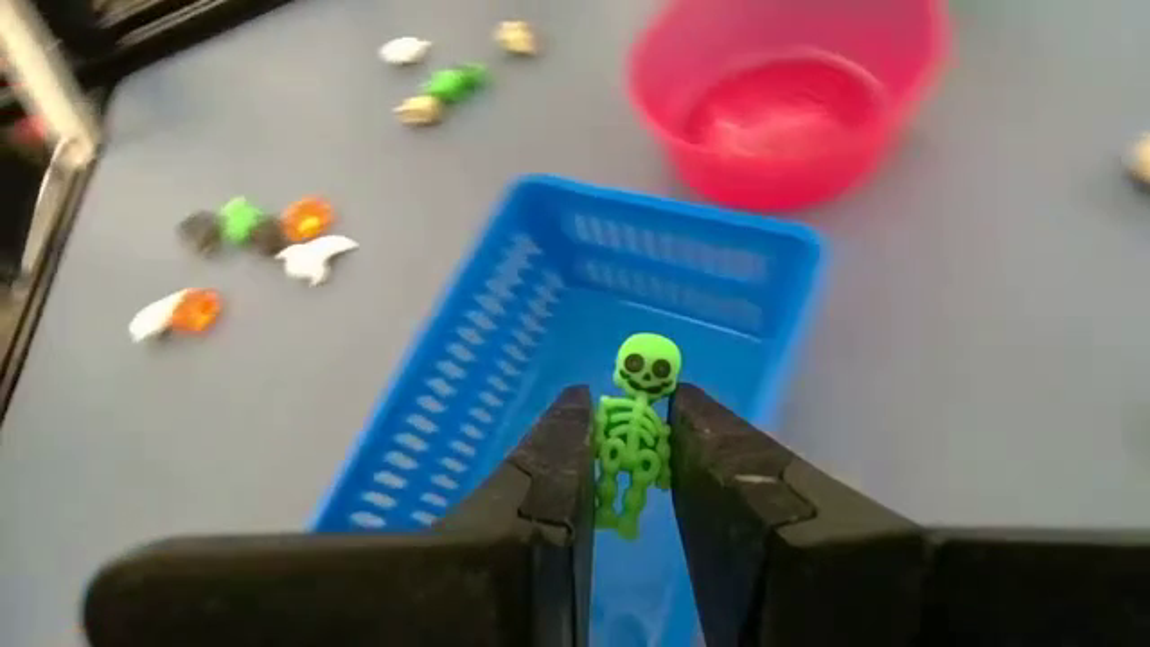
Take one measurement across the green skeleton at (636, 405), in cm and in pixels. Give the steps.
Real size: about 3.5 cm
Edges: (624, 537), (643, 333)
Size in the image = sqrt((643 - 624)^2 + (537 - 333)^2) = 205 px
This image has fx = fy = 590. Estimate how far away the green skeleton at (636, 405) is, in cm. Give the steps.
Distance = focal length * real size / size in the image = 590 * 3.5 / 205 = 10.1 cm
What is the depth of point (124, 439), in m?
0.295
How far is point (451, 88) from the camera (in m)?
0.340
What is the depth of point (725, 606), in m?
0.075
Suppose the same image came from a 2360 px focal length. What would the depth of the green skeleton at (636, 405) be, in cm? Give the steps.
Distance = focal length * real size / size in the image = 2360 * 3.5 / 205 = 40.3 cm
